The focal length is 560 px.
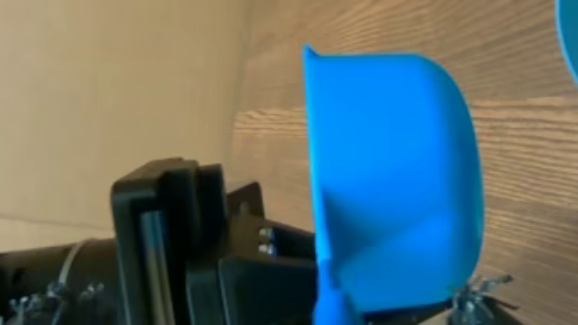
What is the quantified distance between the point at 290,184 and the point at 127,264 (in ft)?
1.830

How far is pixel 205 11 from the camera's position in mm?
868

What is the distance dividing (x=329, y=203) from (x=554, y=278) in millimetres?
277

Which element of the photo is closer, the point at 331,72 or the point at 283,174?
the point at 331,72

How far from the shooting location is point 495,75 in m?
0.425

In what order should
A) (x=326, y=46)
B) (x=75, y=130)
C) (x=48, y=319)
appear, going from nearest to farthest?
1. (x=48, y=319)
2. (x=326, y=46)
3. (x=75, y=130)

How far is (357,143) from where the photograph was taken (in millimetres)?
143

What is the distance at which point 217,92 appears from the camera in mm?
894

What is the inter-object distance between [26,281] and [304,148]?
0.533m

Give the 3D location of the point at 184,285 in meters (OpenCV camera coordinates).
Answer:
(-0.030, 0.036, 0.164)

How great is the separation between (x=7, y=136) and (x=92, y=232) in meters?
0.181

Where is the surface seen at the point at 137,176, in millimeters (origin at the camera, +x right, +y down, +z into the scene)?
(-45, 4, 165)

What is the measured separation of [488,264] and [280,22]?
52.6 centimetres

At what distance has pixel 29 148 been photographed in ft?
2.477

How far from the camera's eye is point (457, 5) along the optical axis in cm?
47.3

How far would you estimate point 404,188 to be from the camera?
145mm

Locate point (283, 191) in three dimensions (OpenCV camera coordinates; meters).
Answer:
(-0.007, 0.036, 0.724)

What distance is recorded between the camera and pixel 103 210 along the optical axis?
0.821 meters

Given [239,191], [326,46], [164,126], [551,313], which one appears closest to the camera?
[239,191]

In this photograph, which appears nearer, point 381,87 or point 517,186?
point 381,87

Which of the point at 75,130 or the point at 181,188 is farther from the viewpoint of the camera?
the point at 75,130

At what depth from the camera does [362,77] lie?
0.150m

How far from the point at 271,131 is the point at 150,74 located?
213mm
